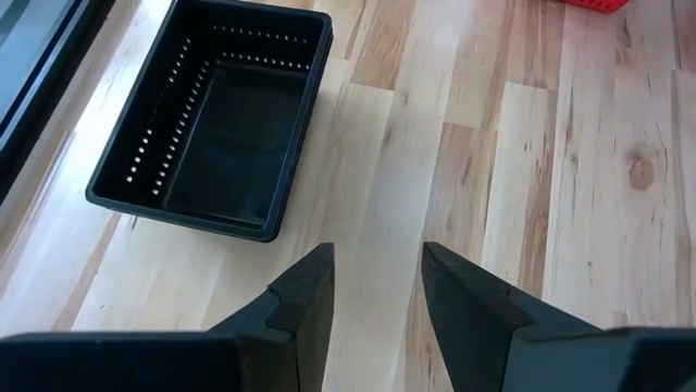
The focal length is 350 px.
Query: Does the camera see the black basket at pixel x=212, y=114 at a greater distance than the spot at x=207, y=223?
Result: yes
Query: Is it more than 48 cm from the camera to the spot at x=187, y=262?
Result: no
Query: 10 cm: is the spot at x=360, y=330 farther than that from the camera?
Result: yes
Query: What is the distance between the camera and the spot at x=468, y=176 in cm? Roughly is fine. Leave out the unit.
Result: 27
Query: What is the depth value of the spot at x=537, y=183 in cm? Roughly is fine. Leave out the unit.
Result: 26
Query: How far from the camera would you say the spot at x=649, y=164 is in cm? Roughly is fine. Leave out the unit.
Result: 27
